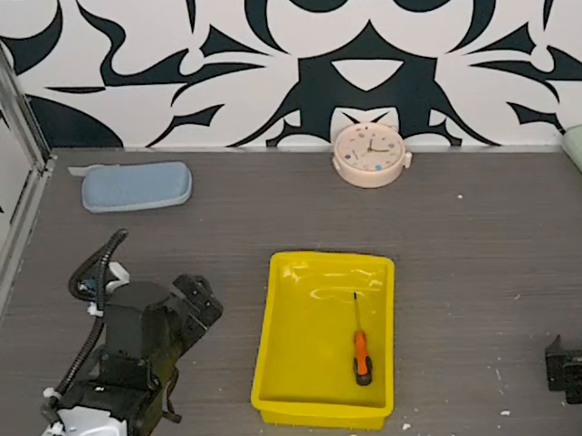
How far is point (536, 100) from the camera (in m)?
1.201
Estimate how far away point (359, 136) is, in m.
1.228
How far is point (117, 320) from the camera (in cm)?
66.1
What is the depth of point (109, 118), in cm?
122.5
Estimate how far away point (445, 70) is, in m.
1.158
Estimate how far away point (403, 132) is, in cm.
125.0
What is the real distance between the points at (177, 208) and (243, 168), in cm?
14.3
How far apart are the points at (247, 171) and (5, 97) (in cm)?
42.1
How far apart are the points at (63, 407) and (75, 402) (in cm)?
1.0
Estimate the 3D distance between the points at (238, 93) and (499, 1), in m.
0.454
